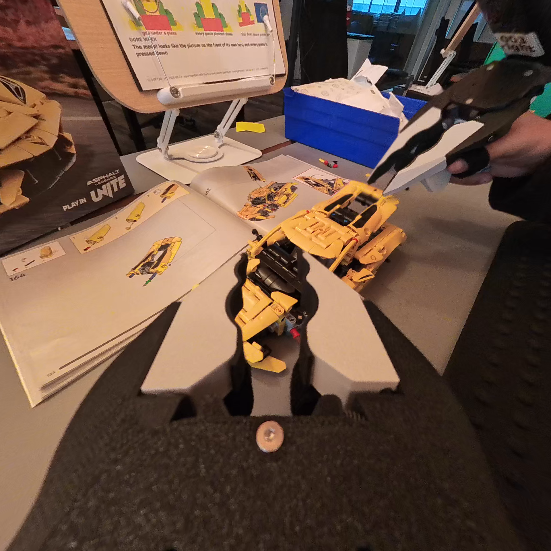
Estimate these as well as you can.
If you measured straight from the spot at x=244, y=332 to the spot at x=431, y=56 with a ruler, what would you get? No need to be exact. Around 752 cm, point to point.
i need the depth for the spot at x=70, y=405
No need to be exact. 18 cm.
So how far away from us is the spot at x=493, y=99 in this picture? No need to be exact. Roughly 22 cm.
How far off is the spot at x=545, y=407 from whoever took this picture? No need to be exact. It's roughly 18 cm from the lens.
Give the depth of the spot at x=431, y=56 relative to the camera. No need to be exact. Around 496 cm.
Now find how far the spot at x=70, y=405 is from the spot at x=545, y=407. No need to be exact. Around 37 cm, point to point.
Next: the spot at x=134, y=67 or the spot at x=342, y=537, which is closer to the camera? The spot at x=342, y=537 sits closer.
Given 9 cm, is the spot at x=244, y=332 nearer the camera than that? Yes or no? no
